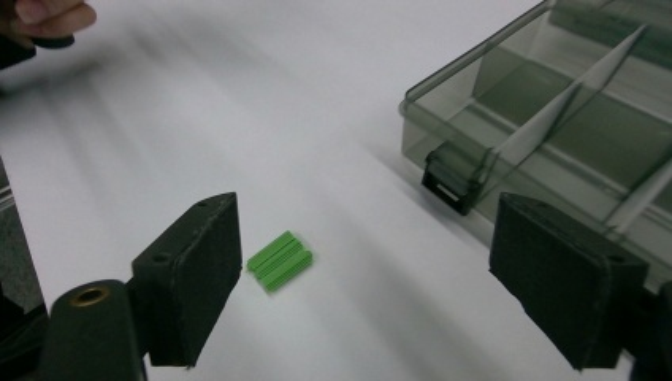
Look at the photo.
Taking 72 millimetres as the threshold, is the black latch at pixel [447, 180] beyond it from the camera? Answer in JSON. -> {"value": true}
What's the camera's distance to the spot at pixel [211, 175]? [millimeters] Answer in JSON. -> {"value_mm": 194}
Which one is farther, camera-wise: the spot at pixel [216, 26] or the spot at pixel [620, 132]? Answer in JSON. -> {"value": "spot at pixel [216, 26]"}
